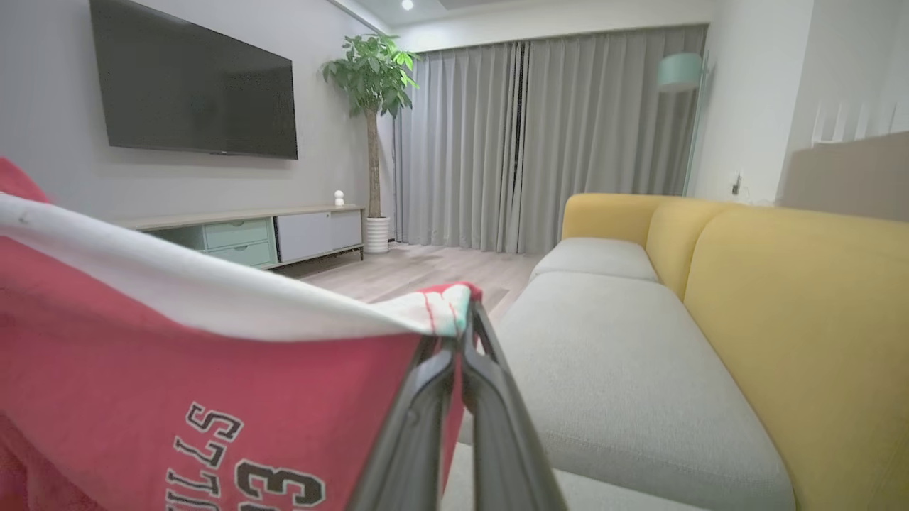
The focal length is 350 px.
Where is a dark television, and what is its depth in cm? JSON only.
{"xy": [197, 89], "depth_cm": 195.7}
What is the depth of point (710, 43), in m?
2.624
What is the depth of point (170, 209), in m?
1.998
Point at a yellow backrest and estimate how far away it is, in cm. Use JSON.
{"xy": [797, 295], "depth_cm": 60.1}
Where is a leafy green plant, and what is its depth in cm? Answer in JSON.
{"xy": [367, 73], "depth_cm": 291.2}
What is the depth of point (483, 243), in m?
3.793
